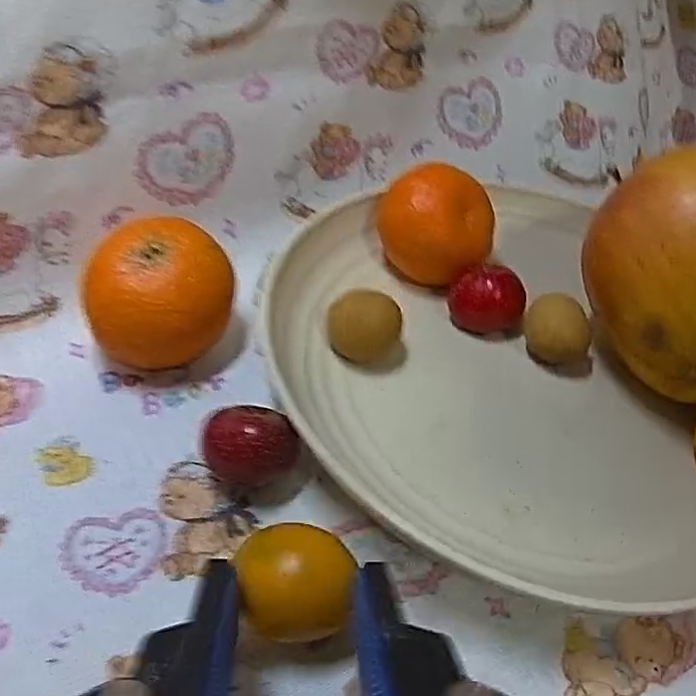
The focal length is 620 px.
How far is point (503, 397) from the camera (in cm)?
19.1
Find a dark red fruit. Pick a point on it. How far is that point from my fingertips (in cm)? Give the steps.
Where the fingertips would meet: at (285, 580), depth ≈ 13.1 cm
Dark red fruit: at (249, 445), depth ≈ 15.7 cm
Forward = object depth - fingertip depth = 15.7 - 13.1 = 2.6 cm
Right of the fingertips ≈ -0.9 cm
Down from the fingertips ≈ -2.8 cm
Distance = √(forward² + right² + down²) = √(2.6² + (-0.9)² + (-2.8)²) = 3.9 cm
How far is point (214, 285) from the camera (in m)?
0.183
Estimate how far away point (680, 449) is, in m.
0.177
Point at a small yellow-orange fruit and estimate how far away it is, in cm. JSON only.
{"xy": [294, 581], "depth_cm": 11.1}
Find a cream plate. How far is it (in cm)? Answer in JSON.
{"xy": [493, 533], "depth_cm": 15.8}
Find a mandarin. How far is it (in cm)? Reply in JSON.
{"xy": [435, 224], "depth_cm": 20.3}
